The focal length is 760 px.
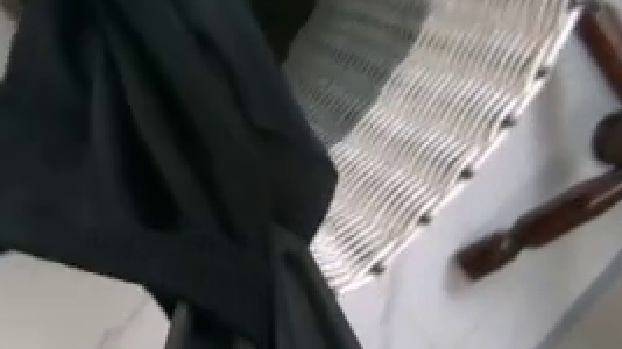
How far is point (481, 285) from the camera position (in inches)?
46.48

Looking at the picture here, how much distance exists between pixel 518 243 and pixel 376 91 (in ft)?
1.78

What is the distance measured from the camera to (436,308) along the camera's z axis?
3.776ft

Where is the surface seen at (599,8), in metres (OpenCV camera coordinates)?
(0.350, -0.201, 1.032)

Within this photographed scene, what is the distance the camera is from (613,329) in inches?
48.83

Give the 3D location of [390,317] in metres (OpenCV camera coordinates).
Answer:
(0.112, 0.210, 1.114)

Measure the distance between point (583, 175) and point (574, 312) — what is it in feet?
0.77

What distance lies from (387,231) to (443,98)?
0.11 metres

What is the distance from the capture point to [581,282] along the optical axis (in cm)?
128.4

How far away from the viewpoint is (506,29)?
558 mm

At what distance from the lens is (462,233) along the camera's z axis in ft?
3.73

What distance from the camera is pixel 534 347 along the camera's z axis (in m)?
1.27

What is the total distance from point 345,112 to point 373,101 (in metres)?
0.03

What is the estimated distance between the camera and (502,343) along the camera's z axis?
1.23 meters

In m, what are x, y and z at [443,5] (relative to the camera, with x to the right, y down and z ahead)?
(0.097, -0.126, 0.614)

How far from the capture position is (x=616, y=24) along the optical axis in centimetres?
103.2

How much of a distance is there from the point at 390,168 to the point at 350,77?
0.398ft

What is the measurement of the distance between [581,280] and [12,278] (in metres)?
0.90
